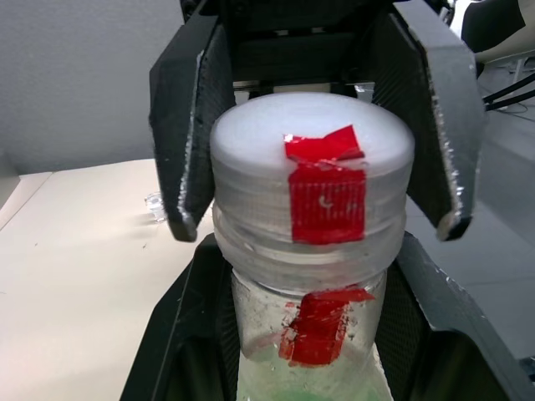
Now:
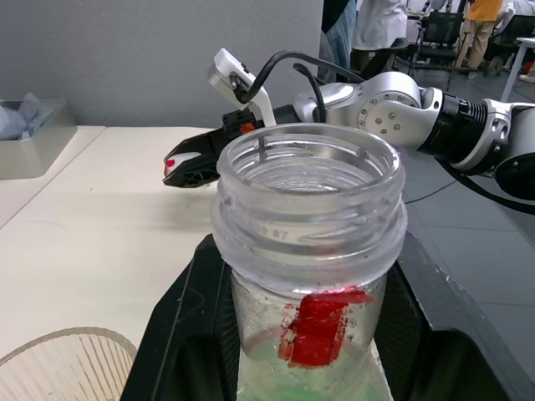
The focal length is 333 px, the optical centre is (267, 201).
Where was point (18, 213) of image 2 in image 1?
out of view
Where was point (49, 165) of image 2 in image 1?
out of view
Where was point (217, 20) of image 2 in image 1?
[155, 48]
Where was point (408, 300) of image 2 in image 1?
on the gripper
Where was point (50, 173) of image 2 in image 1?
out of view
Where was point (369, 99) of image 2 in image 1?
moved
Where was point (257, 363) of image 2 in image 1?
on the gripper
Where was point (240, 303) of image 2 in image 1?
on the gripper
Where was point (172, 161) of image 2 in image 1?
moved
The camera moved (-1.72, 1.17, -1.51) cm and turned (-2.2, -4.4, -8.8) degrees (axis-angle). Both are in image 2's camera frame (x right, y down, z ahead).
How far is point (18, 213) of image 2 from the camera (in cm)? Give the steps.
Same point in image 1: out of view, so can't triangulate
Depth by eye ≈ 36.6 cm
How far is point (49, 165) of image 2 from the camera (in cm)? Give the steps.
Same point in image 1: out of view, so can't triangulate
Depth by eye ≈ 46.0 cm
